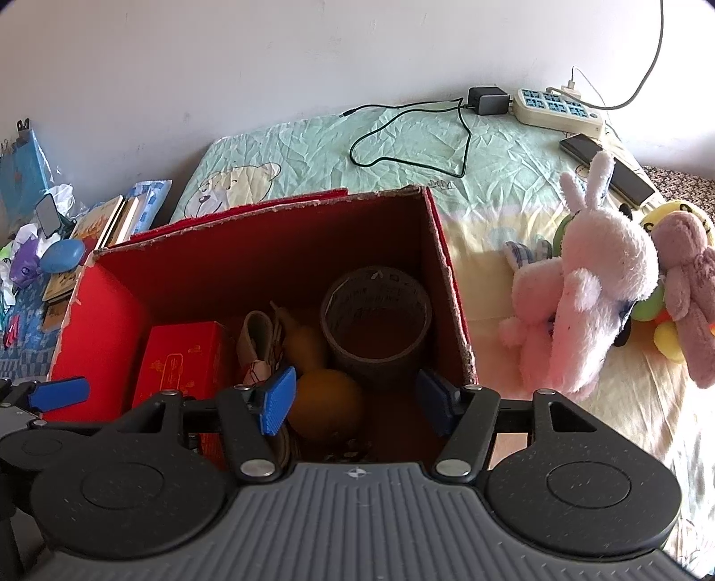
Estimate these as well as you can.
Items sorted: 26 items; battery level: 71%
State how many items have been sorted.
26 items have been sorted.
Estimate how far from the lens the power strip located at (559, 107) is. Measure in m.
0.430 meters
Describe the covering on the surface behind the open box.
It is a wrinkled, pale green and cream cloth with a cartoon animal on it.
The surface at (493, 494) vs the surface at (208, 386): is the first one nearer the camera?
yes
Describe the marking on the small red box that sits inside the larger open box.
It has a gold-coloured design printed on it.
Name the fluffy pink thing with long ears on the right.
A plush bunny toy
